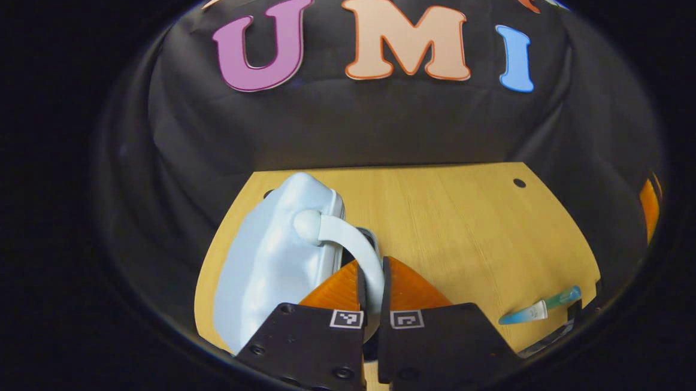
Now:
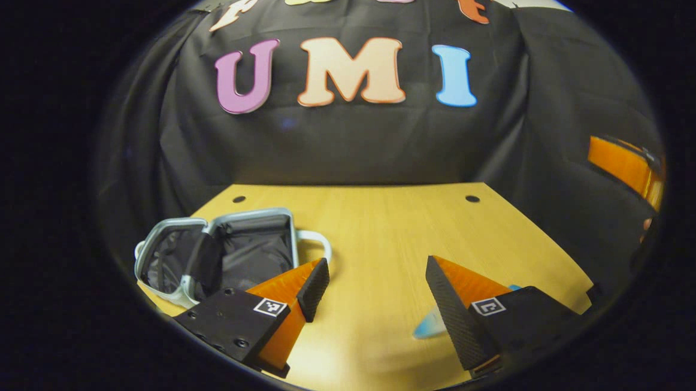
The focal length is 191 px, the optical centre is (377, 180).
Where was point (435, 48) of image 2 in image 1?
[498, 27]
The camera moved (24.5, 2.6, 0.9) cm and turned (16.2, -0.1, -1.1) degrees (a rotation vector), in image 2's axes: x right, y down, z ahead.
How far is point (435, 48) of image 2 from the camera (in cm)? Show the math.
Same point in image 1: (498, 27)
Lens distortion: too large to triangulate
Depth ≈ 48.5 cm
